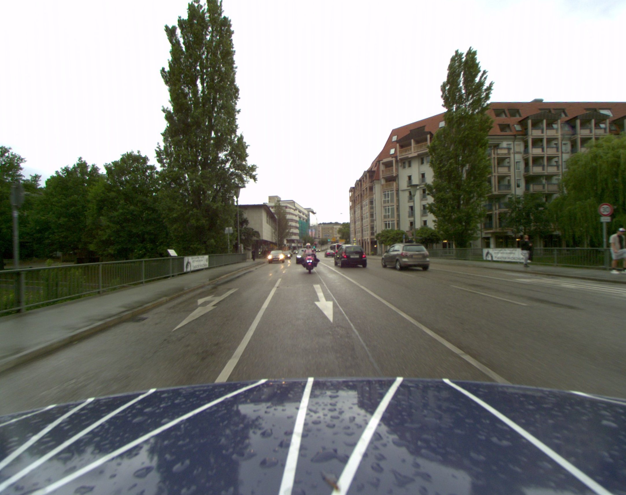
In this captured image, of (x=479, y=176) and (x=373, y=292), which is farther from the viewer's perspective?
(x=479, y=176)

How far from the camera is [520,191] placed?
4037 cm

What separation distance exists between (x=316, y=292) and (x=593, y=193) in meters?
39.2

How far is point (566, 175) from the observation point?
35.2 meters

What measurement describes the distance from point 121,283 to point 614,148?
47141mm

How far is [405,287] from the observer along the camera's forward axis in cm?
942

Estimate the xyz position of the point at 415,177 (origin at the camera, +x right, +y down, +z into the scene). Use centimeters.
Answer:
(1805, -1218, 4625)

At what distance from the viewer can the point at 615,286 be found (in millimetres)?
9185

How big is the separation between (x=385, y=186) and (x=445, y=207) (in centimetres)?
2036

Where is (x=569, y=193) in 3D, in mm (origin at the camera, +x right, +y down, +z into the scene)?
(32646, -6857, 33677)

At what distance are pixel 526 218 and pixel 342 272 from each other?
101 ft

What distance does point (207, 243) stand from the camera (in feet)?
104

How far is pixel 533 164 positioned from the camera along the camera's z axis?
39206 mm

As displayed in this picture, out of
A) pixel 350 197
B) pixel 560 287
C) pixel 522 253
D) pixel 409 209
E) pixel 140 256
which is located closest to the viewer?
pixel 560 287

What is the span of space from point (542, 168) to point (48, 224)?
6405 centimetres

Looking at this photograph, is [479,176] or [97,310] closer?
[97,310]

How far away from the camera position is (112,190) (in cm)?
2786

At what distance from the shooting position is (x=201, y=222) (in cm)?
2694

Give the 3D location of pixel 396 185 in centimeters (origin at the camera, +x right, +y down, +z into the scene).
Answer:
(1504, -1111, 4765)

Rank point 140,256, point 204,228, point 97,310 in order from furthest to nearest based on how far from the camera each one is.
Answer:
point 204,228 → point 140,256 → point 97,310

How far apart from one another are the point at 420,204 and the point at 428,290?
4112 centimetres

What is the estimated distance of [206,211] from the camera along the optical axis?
31.0m

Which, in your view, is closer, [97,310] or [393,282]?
[97,310]
